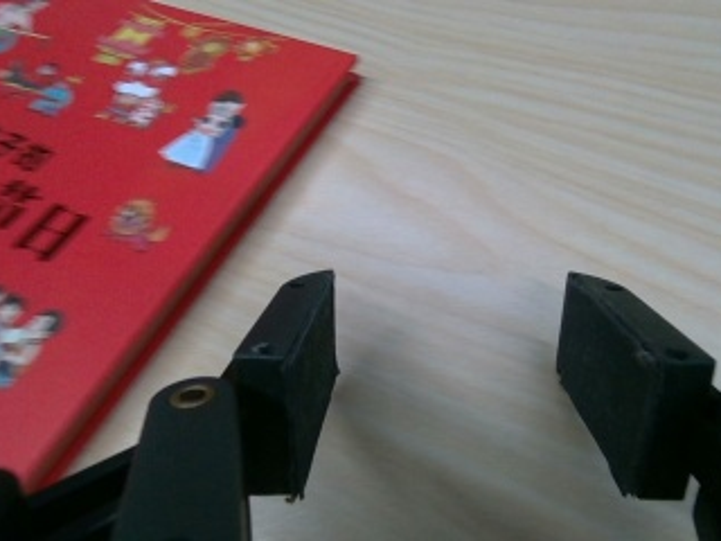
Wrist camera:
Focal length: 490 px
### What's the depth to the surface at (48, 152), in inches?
Somewhere near 5.8 inches.

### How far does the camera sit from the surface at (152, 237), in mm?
Depth: 127 millimeters.

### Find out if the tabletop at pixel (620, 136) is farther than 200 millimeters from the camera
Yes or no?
no

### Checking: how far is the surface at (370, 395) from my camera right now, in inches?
That's 4.3 inches.

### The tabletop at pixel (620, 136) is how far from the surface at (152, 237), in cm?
About 13.2 centimeters, straight-line.

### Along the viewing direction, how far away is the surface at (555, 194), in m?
0.130 meters.

